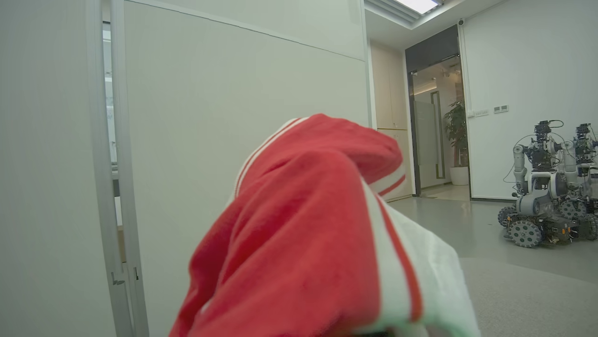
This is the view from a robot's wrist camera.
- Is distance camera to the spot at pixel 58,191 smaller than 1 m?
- yes
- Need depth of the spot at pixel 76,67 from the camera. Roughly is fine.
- 0.56 m
